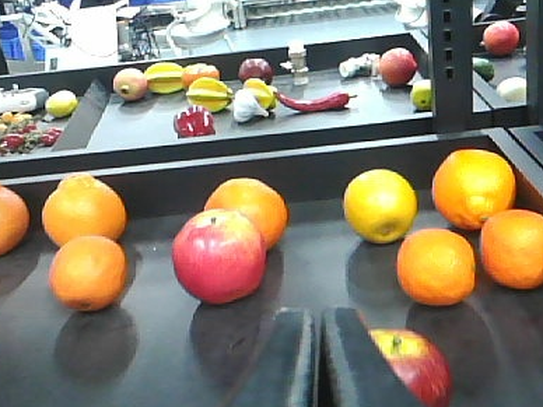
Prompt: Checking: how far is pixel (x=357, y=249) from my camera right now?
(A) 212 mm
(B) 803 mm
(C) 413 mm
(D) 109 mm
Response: B

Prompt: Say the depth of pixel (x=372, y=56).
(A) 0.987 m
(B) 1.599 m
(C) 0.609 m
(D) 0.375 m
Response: B

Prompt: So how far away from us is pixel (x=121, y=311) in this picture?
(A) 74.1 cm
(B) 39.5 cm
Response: A

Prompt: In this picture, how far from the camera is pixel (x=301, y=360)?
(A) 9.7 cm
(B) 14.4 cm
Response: A

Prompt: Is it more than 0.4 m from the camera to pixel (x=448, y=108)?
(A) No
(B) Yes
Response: B

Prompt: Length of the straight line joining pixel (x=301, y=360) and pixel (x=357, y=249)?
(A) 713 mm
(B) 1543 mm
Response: A

